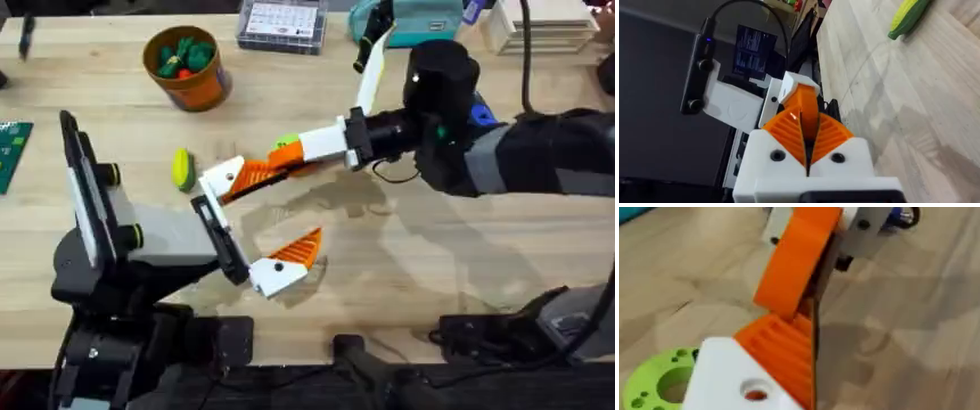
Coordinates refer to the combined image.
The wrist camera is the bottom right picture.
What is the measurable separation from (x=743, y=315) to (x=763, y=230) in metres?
0.182

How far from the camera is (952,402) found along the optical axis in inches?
14.14

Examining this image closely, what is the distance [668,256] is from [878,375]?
12.00 inches

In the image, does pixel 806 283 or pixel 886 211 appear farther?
pixel 886 211

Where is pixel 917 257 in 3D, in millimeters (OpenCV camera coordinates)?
(158, -69, 537)

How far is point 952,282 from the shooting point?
49.6 cm

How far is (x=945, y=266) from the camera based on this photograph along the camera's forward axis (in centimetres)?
52.3

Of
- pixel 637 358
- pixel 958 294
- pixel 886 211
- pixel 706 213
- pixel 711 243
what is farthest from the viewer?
pixel 706 213

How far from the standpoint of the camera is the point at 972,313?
1.491 feet

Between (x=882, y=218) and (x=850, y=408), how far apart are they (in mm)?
180

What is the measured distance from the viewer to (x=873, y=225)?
24.0 cm

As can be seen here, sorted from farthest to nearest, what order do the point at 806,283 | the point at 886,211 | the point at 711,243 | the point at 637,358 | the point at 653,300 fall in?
the point at 711,243 > the point at 653,300 > the point at 637,358 > the point at 886,211 > the point at 806,283

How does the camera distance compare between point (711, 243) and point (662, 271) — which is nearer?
point (662, 271)

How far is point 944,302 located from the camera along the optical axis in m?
0.466

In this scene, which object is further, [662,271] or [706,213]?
[706,213]

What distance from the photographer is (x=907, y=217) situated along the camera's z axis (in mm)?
619

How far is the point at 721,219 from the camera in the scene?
1.951 feet

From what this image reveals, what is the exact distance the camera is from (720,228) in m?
0.574

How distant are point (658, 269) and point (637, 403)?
0.211 metres

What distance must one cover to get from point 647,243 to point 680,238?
1.69 inches

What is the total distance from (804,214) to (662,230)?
1.457ft

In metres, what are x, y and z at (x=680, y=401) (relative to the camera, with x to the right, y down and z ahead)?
(-0.100, 0.078, 0.346)

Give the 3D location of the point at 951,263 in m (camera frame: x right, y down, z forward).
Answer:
(0.201, -0.059, 0.529)
